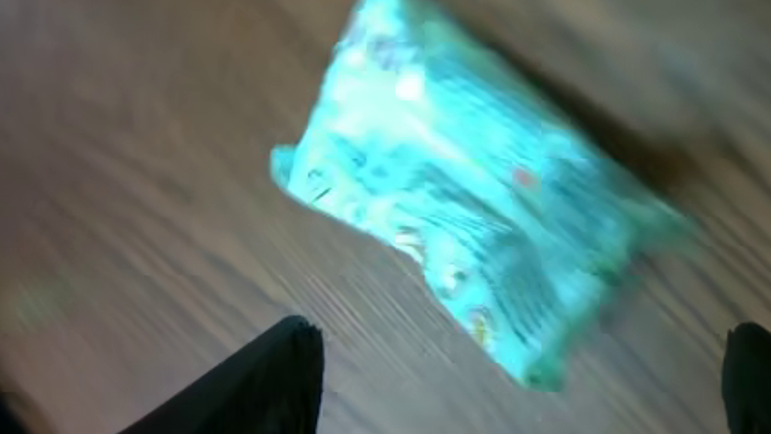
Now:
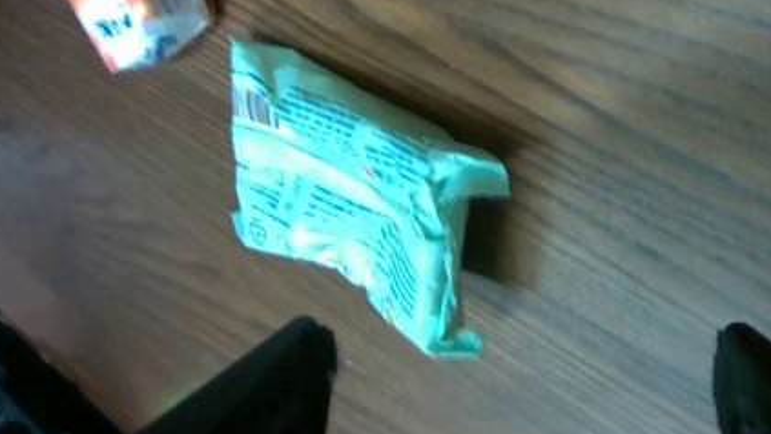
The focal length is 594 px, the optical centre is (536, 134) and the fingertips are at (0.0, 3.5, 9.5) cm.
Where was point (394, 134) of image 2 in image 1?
[588, 156]
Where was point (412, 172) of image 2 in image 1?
[610, 204]
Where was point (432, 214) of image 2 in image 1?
[613, 252]
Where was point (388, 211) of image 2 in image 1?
[526, 224]
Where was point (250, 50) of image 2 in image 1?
out of view
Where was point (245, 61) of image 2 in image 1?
out of view
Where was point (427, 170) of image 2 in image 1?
[636, 211]
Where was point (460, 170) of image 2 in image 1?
[663, 222]
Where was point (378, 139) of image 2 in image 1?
[568, 153]
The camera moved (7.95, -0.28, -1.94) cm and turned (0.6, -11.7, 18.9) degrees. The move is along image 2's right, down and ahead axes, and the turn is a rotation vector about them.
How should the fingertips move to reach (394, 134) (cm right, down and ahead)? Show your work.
Same point in image 1: (588, 156)
Lens distortion: small
With the camera's turn undone = (588, 156) rotated by (-0.6, 11.7, -18.9) degrees = (718, 124)
Disparity in x = 718 - 394 = 324 px
Pixels from centre = 718 - 536 = 182 px
Depth = (focal length * move right - pixels from centre * move ahead) / disparity = (594 * 7.95 - 182 * (-1.94)) / 324 = (4722.3 - (-353.08)) / 324 = 5075.38 / 324 = 15.7 cm
Right of the camera = (x - centre x) * depth / focal length = (394 - 536) * 15.7 / 594 = -3.8 cm
Down from the camera = (y - centre y) * depth / focal length = (134 - 134) * 15.7 / 594 = 0.0 cm
Offset = (right, down, depth) - fingertips = (-3.8, 0.0, 15.7) - (0.0, 3.5, 9.5) = (-3.8, -3.5, 6.2) cm
Would closing now pinch that exact spot? no
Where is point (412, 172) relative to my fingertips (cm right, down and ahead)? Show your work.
Same point in image 1: (610, 204)
Lens distortion: small
With the camera's turn undone = (610, 204) rotated by (-0.6, 11.7, -18.9) degrees = (757, 164)
Disparity in x = 757 - 412 = 345 px
Pixels from centre = 757 - 536 = 221 px
Depth = (focal length * move right - pixels from centre * move ahead) / disparity = (594 * 7.95 - 221 * (-1.94)) / 345 = (4722.3 - (-428.74)) / 345 = 5151.04 / 345 = 14.9 cm
Right of the camera = (x - centre x) * depth / focal length = (412 - 536) * 14.9 / 594 = -3.1 cm
Down from the camera = (y - centre y) * depth / focal length = (172 - 134) * 14.9 / 594 = 1.0 cm
Offset = (right, down, depth) - fingertips = (-3.1, 1.0, 14.9) - (0.0, 3.5, 9.5) = (-3.1, -2.5, 5.4) cm
Would closing now pinch that exact spot? no
